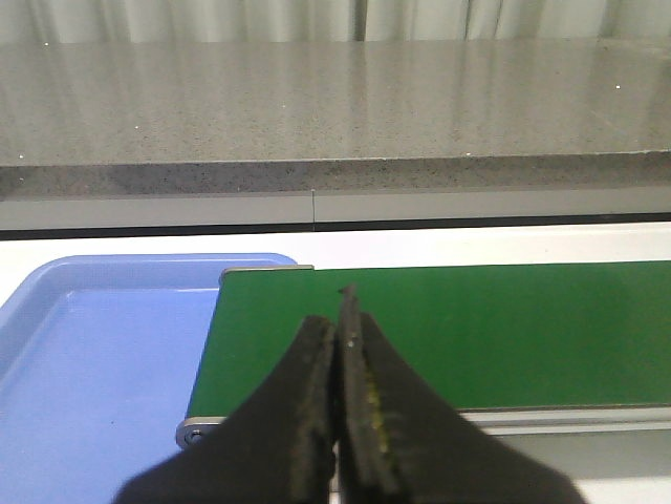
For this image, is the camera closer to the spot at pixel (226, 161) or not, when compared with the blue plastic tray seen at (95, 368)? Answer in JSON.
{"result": false}

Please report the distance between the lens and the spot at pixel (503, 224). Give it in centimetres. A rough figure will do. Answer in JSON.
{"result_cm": 62}

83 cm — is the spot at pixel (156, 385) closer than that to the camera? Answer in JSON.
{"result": true}

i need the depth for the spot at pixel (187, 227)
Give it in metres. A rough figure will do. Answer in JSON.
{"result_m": 0.62}

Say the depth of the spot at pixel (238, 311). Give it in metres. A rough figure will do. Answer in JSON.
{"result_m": 0.40}

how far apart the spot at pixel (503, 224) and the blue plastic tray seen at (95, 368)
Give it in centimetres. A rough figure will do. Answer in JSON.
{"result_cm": 46}

